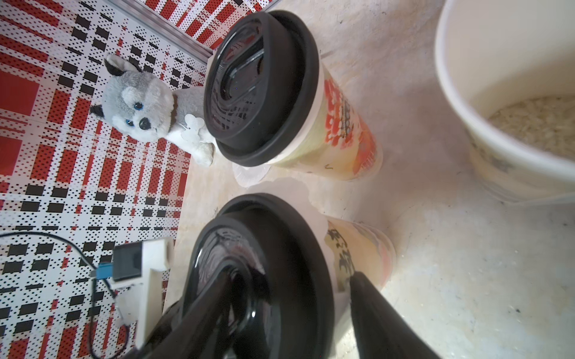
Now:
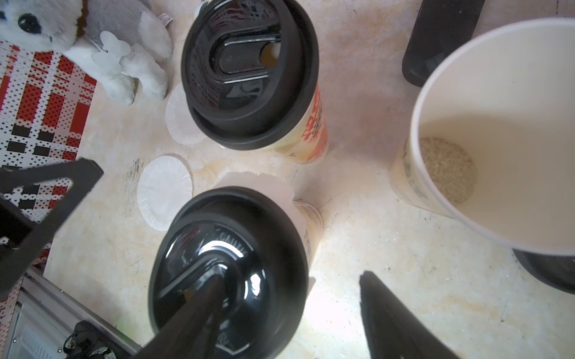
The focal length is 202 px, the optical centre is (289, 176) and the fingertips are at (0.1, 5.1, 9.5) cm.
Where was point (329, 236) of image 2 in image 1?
[407, 265]
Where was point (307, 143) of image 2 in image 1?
[340, 149]
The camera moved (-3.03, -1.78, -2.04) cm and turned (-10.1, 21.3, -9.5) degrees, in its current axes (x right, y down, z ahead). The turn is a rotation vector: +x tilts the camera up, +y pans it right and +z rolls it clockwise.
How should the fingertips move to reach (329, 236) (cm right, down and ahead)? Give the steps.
Same point in image 1: (407, 265)
Lens distortion: small
With the camera's turn undone = (407, 265) rotated by (10.1, -21.3, 9.5) degrees = (307, 227)
Disparity in x = 307 - 329 = -22 px
Pixels from centre = 307 - 289 = 18 px
Depth = (focal length * move right - pixels from centre * move ahead) / disparity = (202 * (-3.03) - 18 * (-2.04)) / (-22) = (-612.06 - (-36.72)) / (-22) = -575.34 / (-22) = 26.2 cm
Right of the camera ~ 5.2 cm
Down from the camera ~ 7.2 cm
Offset = (right, down, depth) - fingertips = (5.2, 7.2, 26.2) - (0.1, 5.1, 9.5) = (5.1, 2.1, 16.7) cm
Between the fingers? no
